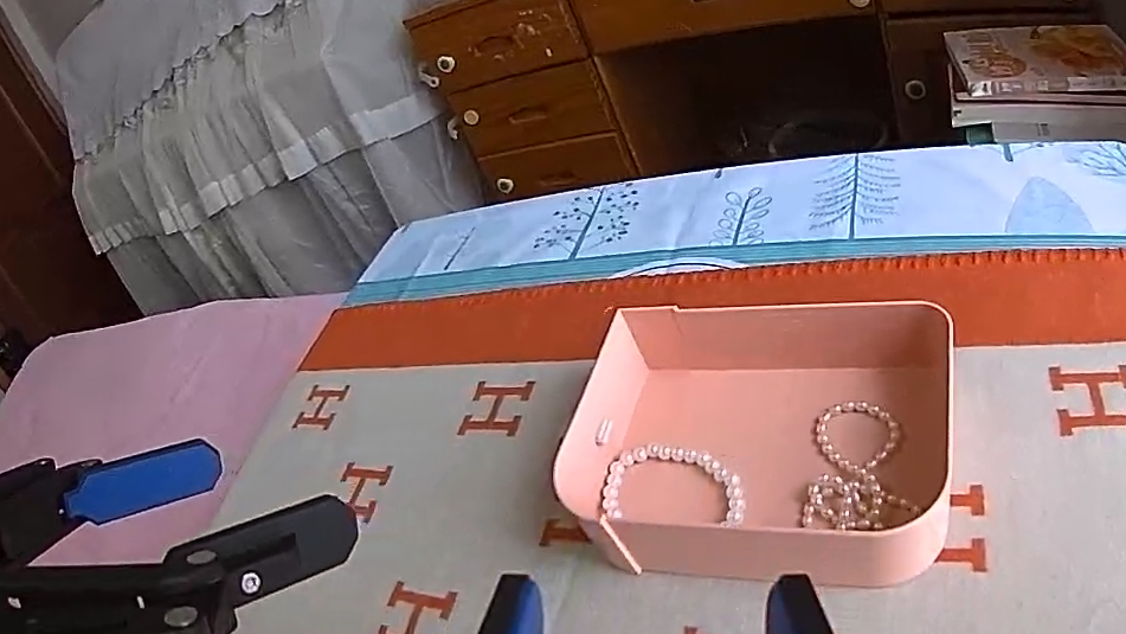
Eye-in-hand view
Query: Is the pixel column number of the pink box at column 739, row 383 higher than that of the image's centre column?
Result: yes
Query: Starting at the middle of the photo, does the path to the pink box at column 739, row 383 head towards or away from the right border?
Result: towards
